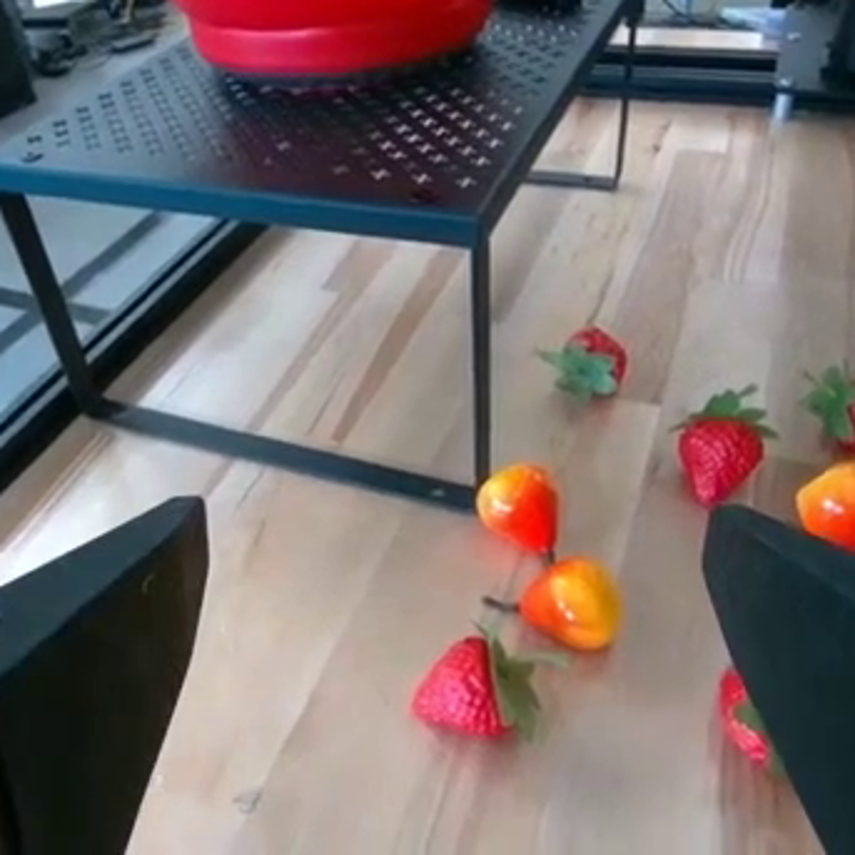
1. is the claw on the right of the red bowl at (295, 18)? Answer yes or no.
yes
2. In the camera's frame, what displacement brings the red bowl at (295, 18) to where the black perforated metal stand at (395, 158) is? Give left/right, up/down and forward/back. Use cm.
right: 4.0 / down: 6.4 / back: 2.5
